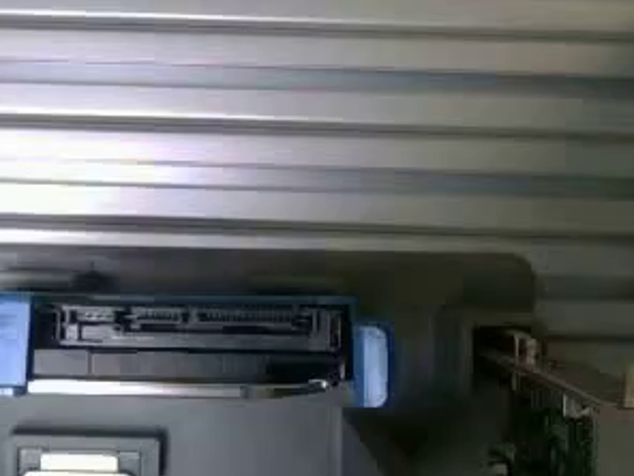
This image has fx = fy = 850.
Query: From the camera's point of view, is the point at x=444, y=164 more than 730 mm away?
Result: No.
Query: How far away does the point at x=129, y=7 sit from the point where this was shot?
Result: 329 mm.
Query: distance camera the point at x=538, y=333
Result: 304 mm.
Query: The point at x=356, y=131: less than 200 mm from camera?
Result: No.
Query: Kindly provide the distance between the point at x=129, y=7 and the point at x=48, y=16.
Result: 33 mm.
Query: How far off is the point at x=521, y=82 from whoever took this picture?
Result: 345 mm.
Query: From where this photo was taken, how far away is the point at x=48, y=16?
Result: 327 mm.
